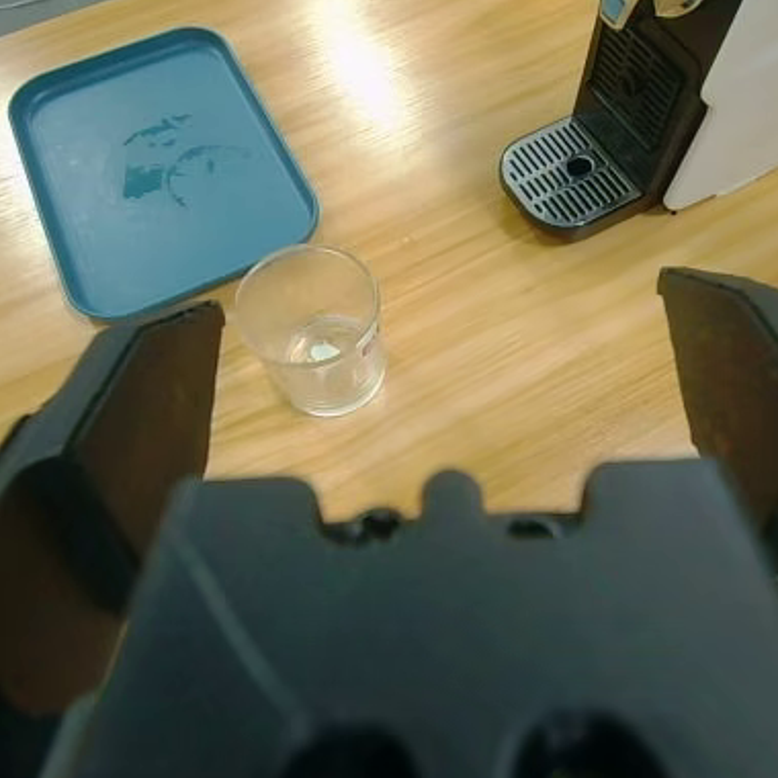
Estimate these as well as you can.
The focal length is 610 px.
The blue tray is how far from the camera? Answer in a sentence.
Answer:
The camera is 44 cm from the blue tray.
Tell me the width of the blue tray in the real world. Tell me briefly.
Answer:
Close to 17 cm.
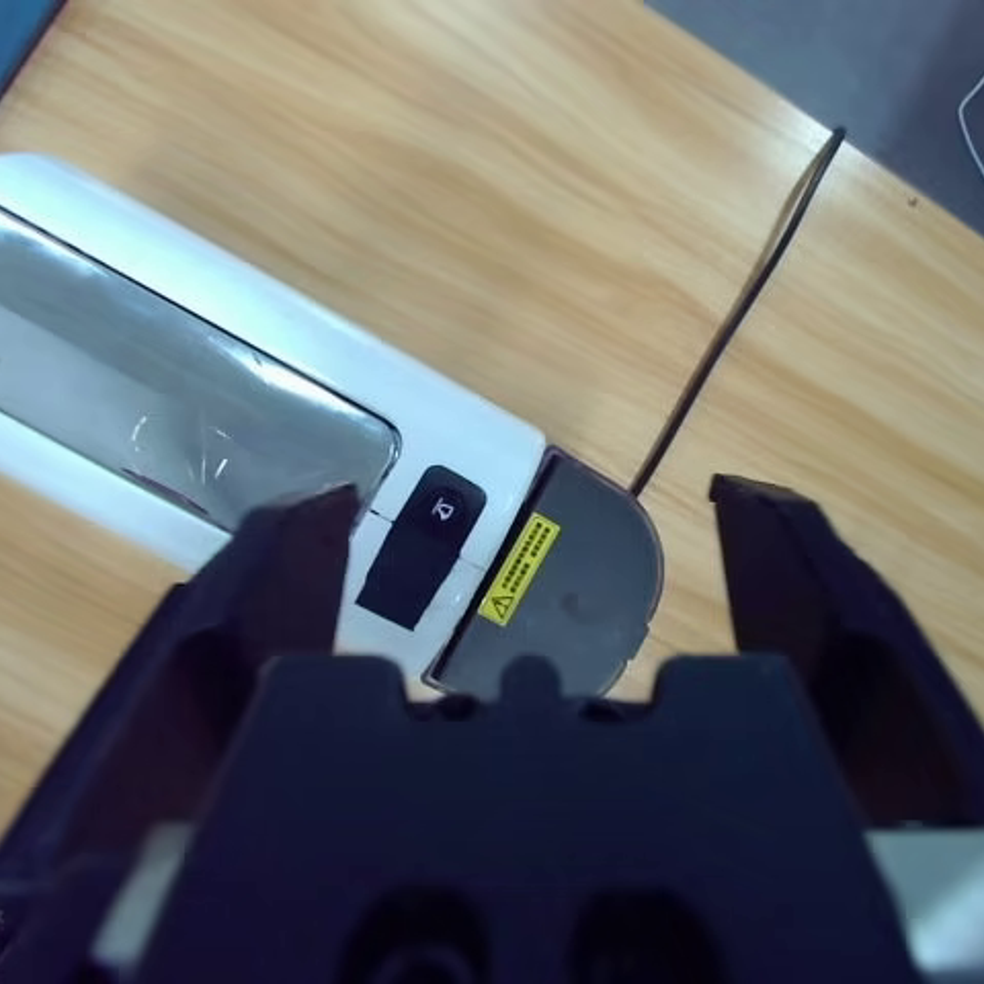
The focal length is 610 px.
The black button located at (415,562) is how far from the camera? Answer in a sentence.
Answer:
The camera is 18 cm from the black button located at (415,562).
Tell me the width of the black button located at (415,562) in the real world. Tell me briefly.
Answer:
Close to 2 cm.
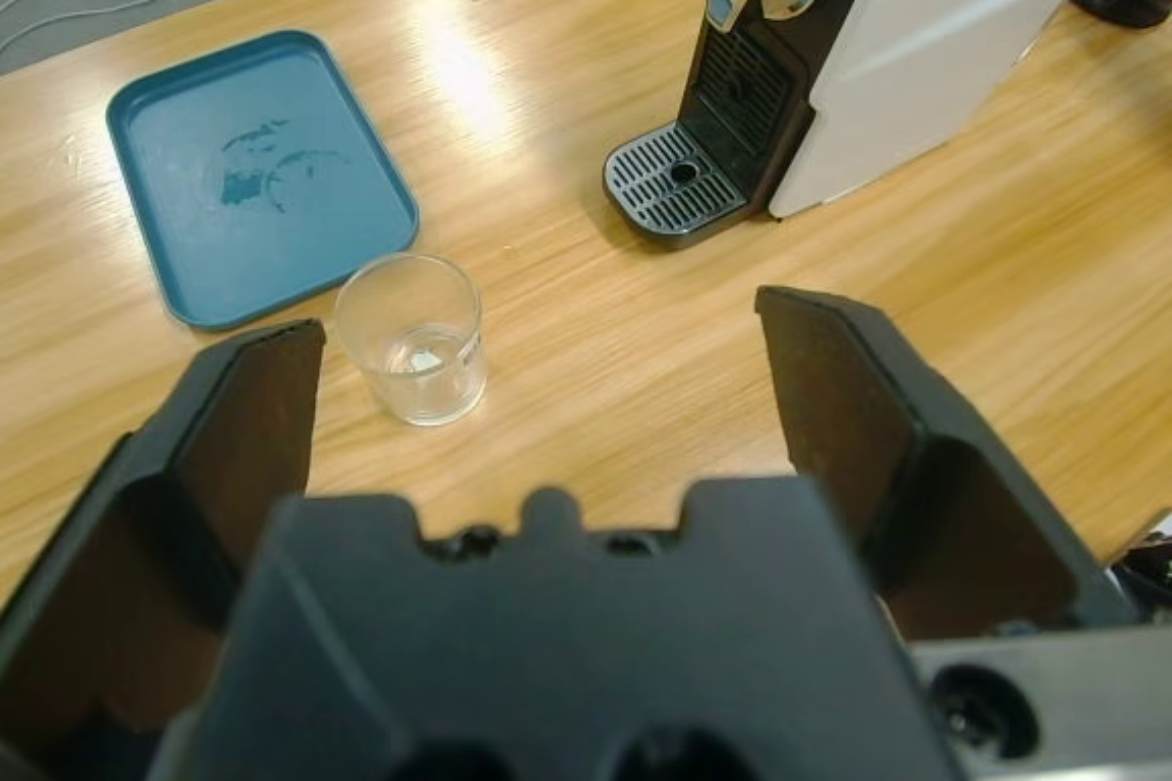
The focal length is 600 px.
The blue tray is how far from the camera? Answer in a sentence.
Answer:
The camera is 43 cm from the blue tray.
